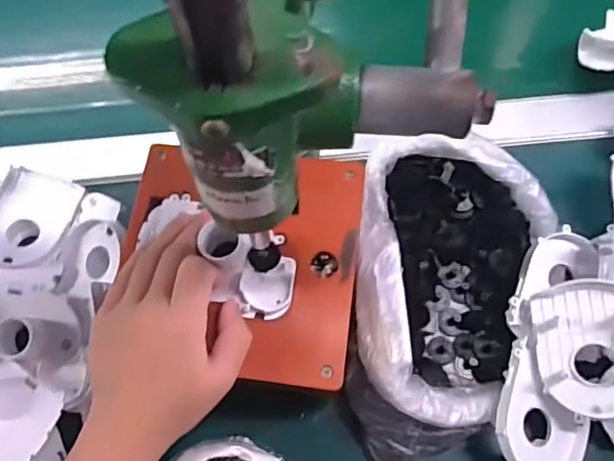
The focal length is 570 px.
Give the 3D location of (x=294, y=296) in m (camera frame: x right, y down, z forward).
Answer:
(-0.008, 0.042, 0.355)

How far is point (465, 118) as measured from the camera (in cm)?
22.3

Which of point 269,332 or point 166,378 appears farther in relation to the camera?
point 269,332

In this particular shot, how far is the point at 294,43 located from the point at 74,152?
409 millimetres

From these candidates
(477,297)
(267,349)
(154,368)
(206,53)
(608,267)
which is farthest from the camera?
(477,297)

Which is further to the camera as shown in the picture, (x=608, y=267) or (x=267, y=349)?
(x=608, y=267)

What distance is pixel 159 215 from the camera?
37.1 cm

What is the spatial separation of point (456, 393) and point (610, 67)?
28.8cm

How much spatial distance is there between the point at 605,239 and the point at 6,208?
1.401 ft

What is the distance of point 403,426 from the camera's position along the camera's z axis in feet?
1.186

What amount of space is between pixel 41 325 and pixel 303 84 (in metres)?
0.280

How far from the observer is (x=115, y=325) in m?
0.318

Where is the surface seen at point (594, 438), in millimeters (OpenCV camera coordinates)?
(186, 135, 370)

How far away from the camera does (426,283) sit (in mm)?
413

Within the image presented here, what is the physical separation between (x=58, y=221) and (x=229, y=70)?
0.308 metres

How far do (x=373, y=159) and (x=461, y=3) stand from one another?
19.0cm

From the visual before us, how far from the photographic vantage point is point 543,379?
14.28 inches

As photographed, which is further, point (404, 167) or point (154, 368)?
point (404, 167)

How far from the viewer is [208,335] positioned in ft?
1.062

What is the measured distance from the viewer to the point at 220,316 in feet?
1.094

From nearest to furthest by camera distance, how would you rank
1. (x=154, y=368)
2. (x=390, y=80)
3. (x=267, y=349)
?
(x=390, y=80) < (x=154, y=368) < (x=267, y=349)

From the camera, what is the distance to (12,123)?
0.624 m

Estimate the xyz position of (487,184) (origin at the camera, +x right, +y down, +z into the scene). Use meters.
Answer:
(0.134, -0.034, 0.424)
